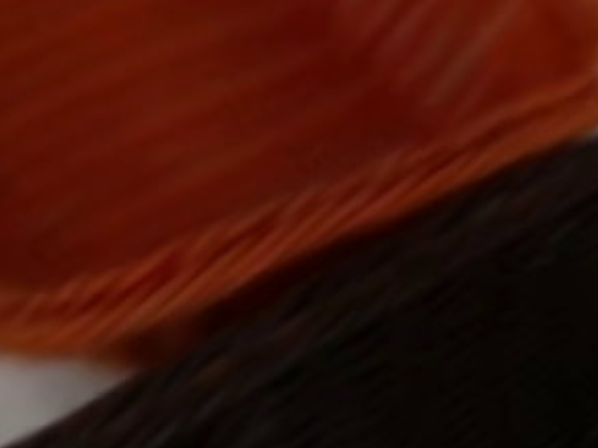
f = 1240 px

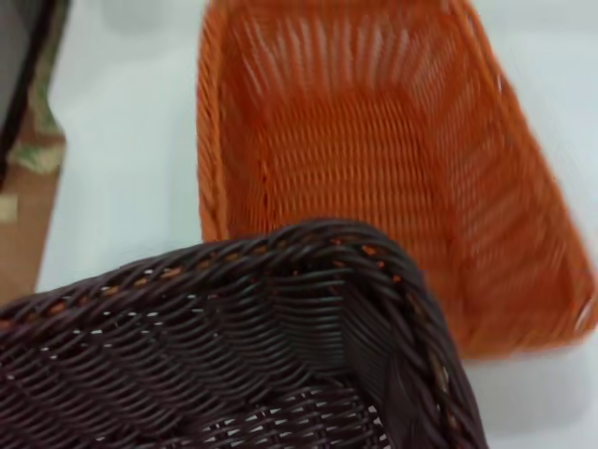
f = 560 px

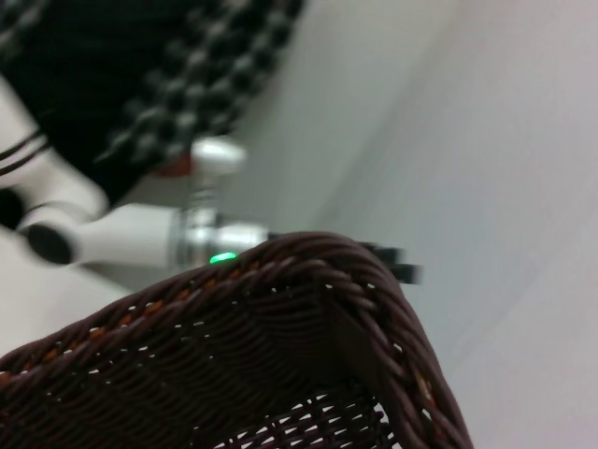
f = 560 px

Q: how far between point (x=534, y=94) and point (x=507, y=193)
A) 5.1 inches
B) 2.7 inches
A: A
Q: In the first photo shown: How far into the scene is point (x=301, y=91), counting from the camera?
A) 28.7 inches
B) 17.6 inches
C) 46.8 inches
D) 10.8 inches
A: B
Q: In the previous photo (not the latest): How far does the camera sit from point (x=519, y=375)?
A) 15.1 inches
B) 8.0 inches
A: A
